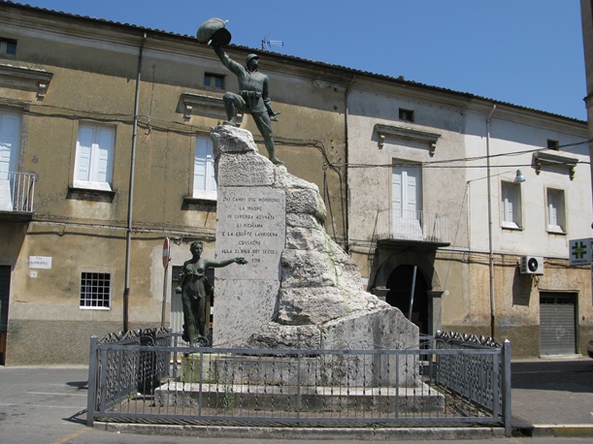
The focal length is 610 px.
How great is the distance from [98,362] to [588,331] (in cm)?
1900

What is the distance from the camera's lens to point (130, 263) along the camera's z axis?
1597 cm

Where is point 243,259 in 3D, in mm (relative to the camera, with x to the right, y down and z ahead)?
(-703, 492, 8051)

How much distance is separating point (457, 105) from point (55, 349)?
14659mm

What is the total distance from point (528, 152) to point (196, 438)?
18.4 metres

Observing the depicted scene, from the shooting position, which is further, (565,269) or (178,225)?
(565,269)

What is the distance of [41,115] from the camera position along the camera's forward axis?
15518 millimetres

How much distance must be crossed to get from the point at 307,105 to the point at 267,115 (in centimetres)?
979

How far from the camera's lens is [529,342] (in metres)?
20.3

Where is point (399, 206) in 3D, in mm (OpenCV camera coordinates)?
(3337, -520, 19787)

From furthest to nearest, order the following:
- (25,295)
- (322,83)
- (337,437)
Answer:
(322,83), (25,295), (337,437)

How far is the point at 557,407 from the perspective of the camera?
871 centimetres

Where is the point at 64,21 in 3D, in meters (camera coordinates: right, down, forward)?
(-6.01, -5.19, 15.81)

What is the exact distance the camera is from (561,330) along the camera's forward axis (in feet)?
69.5

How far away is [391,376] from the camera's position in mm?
7792

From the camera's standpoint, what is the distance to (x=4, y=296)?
1480 centimetres

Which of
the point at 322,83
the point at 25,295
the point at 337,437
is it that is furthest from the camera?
the point at 322,83

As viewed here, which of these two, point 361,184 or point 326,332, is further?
point 361,184

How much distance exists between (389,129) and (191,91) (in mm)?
6385

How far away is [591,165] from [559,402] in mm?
8067

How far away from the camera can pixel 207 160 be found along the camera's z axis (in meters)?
17.5

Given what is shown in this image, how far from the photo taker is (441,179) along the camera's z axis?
66.7 ft

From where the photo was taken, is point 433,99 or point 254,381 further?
point 433,99
